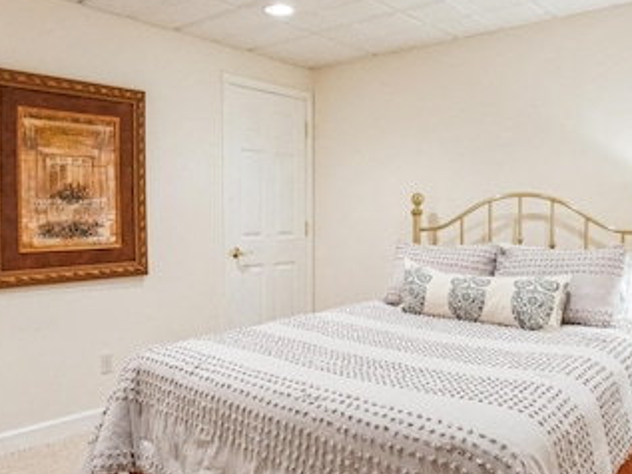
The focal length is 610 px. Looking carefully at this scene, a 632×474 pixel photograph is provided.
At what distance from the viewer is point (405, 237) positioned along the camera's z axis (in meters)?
4.23

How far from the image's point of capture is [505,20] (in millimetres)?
3576

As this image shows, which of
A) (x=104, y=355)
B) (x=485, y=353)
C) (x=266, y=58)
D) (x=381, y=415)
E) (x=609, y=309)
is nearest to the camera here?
(x=381, y=415)

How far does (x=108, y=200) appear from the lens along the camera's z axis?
11.2 feet

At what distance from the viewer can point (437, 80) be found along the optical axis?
4.06 meters

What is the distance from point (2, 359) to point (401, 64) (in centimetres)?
310

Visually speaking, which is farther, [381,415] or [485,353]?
[485,353]

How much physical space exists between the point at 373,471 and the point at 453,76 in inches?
117

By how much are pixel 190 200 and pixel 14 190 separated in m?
1.11

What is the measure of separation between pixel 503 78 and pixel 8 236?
298 centimetres

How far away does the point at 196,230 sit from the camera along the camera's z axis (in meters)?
3.93

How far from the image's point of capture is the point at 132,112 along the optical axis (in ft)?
11.5

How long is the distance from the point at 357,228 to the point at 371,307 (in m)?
1.24

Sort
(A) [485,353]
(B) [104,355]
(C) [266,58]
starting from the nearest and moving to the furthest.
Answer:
(A) [485,353]
(B) [104,355]
(C) [266,58]

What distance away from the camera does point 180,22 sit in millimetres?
3594

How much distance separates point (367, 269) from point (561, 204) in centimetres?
146

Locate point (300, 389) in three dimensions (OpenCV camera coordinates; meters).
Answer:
(-0.05, 0.48, 1.94)

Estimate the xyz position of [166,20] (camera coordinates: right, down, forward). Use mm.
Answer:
(-892, -1289, 3553)

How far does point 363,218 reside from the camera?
4.49 m

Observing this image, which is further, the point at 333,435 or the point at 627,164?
the point at 627,164

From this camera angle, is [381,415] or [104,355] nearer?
[381,415]

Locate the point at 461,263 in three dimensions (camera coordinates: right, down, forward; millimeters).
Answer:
(794, 144, 3336)

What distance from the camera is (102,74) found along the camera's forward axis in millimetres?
3391
